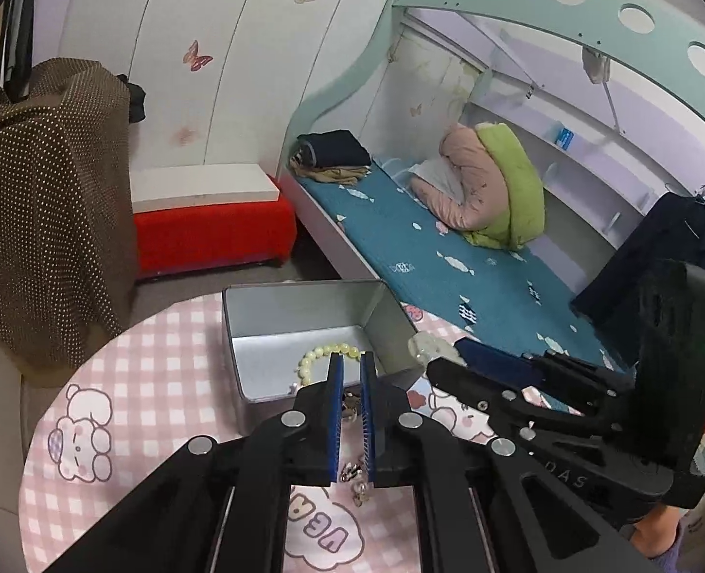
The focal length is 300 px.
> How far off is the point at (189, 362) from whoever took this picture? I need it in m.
approximately 0.22 m
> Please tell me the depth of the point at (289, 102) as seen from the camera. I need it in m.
approximately 1.20 m
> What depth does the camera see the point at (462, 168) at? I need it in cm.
approximately 134 cm
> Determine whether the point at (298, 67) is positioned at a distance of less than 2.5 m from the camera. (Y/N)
Y
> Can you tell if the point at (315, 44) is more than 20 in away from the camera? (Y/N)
Y
